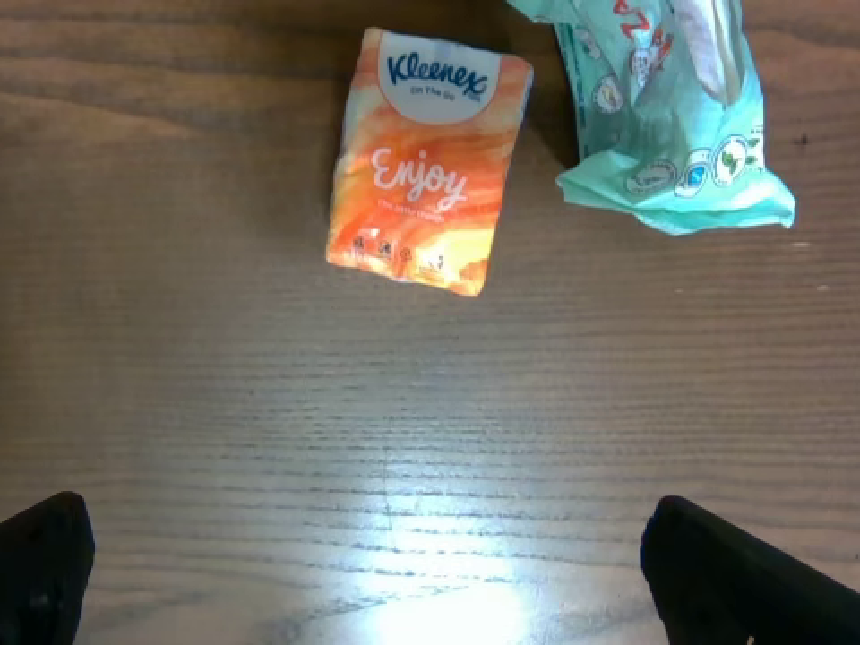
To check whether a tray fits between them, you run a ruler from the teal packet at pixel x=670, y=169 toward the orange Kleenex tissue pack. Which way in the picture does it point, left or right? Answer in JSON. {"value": "left"}
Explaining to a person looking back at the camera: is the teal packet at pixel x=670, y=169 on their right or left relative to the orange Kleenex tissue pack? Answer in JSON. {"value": "left"}
